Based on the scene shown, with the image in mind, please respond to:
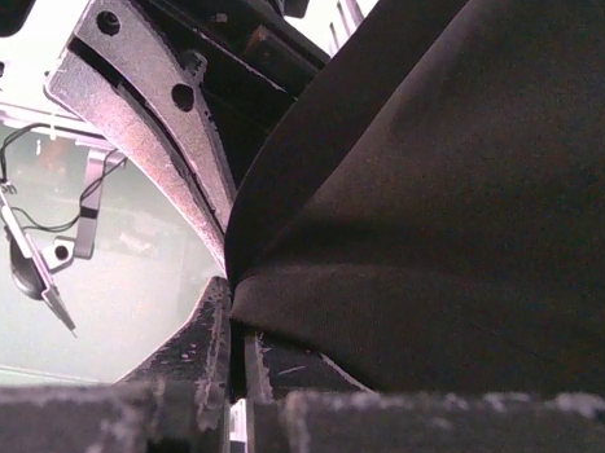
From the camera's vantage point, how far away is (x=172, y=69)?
6.82 inches

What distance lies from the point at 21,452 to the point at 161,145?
159 millimetres

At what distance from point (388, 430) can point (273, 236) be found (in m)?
0.114

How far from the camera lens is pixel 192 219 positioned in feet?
0.592

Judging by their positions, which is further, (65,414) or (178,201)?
(178,201)

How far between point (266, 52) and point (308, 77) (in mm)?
18

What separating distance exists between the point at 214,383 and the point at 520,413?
52mm

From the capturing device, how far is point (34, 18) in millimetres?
196

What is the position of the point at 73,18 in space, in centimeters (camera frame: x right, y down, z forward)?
(-8.6, -7.8, 19.8)

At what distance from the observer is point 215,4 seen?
19.2 centimetres

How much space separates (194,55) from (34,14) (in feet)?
0.219

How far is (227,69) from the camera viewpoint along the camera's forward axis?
191 mm

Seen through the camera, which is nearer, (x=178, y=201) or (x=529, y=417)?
(x=529, y=417)

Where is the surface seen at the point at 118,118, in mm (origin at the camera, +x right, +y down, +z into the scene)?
(-63, -37, 185)

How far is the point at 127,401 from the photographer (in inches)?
1.34

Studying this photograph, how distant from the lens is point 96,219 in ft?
3.046

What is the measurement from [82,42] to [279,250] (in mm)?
105

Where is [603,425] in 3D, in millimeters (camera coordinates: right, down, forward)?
(18, 12, 36)

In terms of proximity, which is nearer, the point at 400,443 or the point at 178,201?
the point at 400,443

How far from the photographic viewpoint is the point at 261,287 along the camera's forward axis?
127mm

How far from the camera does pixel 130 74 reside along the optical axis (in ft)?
0.582
